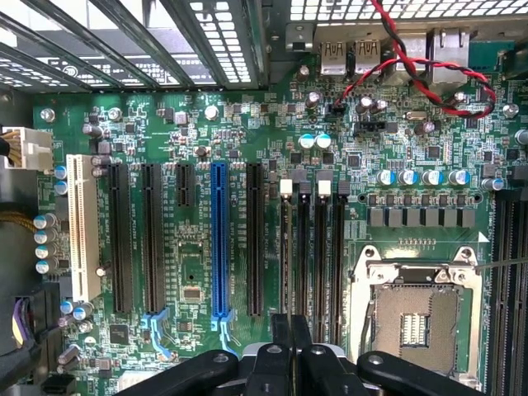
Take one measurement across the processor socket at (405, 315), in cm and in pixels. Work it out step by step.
Real size ≈ 7.9 cm
Endpoints: (347, 314), (480, 317)
Apparent size = √((480 - 347)² + (317 - 314)²) = 133 px
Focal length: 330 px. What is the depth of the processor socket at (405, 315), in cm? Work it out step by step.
Distance from the camera = focal length · real size / apparent size = 330 · 7.9 / 133 = 19.6 cm
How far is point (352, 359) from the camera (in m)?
0.198
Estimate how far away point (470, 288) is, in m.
0.191
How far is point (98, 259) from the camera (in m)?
0.199
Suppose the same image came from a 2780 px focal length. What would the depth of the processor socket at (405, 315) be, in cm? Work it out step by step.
Distance from the camera = focal length · real size / apparent size = 2780 · 7.9 / 133 = 165.1 cm
